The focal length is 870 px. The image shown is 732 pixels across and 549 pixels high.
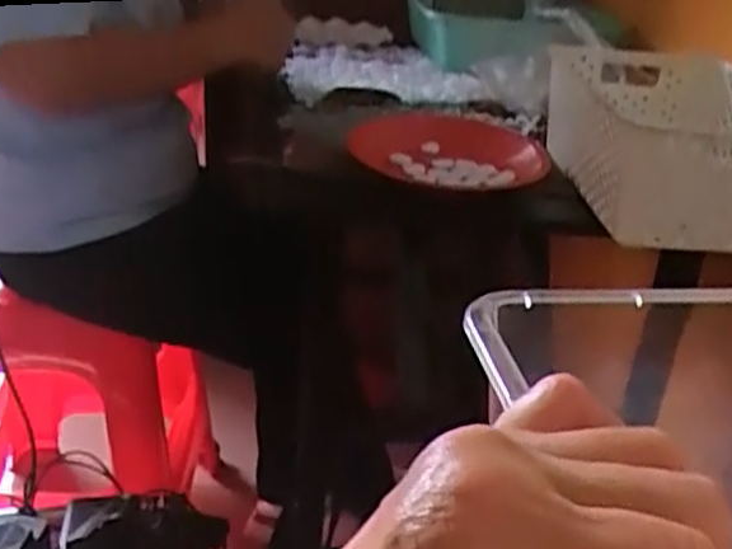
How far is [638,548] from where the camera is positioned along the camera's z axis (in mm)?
162

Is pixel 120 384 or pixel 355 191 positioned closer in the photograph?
pixel 355 191

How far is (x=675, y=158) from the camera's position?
704 millimetres

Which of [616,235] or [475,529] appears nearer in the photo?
[475,529]

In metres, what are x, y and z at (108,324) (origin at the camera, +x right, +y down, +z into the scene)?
(-0.318, 0.062, 1.092)

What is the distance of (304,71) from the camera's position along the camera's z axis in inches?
49.65

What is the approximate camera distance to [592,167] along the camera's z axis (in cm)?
83.8

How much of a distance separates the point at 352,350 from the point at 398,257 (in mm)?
294

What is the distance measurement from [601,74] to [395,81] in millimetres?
365

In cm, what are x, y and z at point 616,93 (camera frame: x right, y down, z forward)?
(29.8, -21.5, 101.7)

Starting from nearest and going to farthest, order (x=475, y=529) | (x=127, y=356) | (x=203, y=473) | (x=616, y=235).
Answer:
(x=475, y=529) < (x=616, y=235) < (x=127, y=356) < (x=203, y=473)

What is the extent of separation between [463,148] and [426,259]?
6.41 inches

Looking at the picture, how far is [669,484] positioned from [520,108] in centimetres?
92.5

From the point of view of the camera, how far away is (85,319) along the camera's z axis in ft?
3.490

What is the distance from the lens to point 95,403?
150.6 cm

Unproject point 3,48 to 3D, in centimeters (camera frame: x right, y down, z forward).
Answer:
(-25.9, -16.1, 63.5)

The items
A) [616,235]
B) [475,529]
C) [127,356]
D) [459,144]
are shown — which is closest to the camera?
[475,529]

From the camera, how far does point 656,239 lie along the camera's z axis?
752 millimetres

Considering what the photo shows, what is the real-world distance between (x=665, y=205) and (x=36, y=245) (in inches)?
29.70

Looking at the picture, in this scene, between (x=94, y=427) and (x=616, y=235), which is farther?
(x=94, y=427)

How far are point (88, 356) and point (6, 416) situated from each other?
356 millimetres

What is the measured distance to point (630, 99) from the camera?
3.291 feet

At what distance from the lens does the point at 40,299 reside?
110.5 cm
